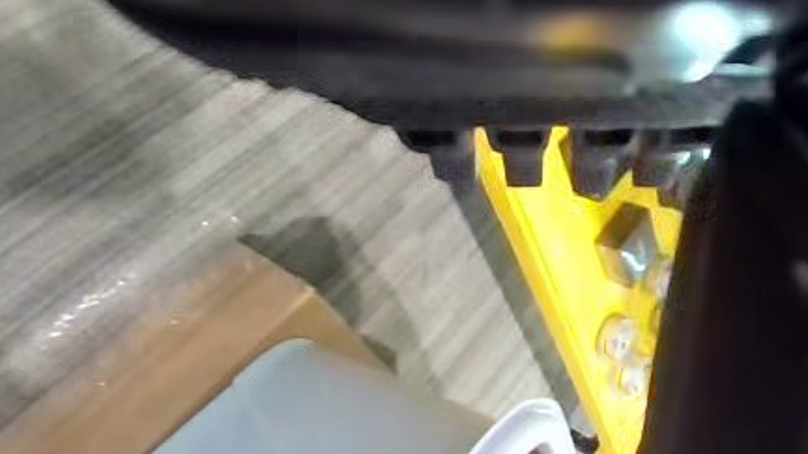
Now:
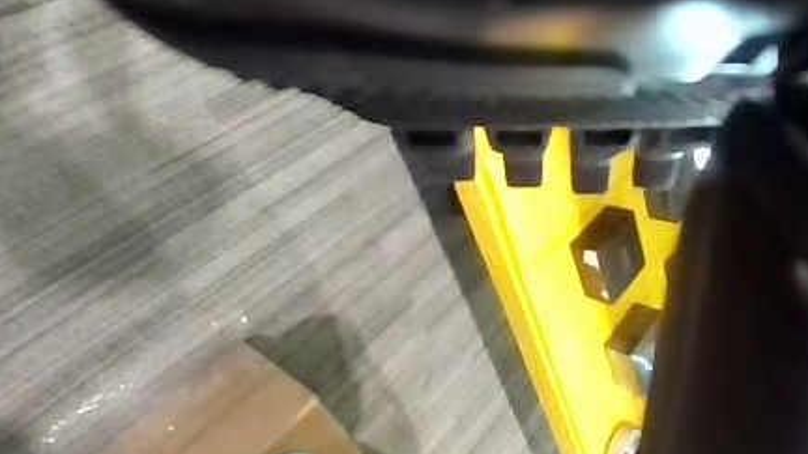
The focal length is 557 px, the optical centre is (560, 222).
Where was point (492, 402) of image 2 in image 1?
[489, 299]
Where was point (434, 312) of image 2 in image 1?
[427, 215]
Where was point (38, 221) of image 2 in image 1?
[12, 120]
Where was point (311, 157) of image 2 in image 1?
hidden
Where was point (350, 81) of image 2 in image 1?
on the gripper
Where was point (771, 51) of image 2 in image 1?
on the gripper
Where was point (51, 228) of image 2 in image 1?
[27, 128]
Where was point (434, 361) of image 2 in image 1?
[429, 261]
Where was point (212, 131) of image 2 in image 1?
hidden
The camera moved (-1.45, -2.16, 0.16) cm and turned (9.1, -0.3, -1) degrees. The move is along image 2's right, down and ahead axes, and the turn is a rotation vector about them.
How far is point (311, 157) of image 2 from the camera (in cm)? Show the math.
Match in image 1: hidden, so can't triangulate
Depth by eye ≈ 76.3 cm
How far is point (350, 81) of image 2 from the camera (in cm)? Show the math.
Match in image 1: it moves with the camera, so can't triangulate
Depth by eye ≈ 5.8 cm
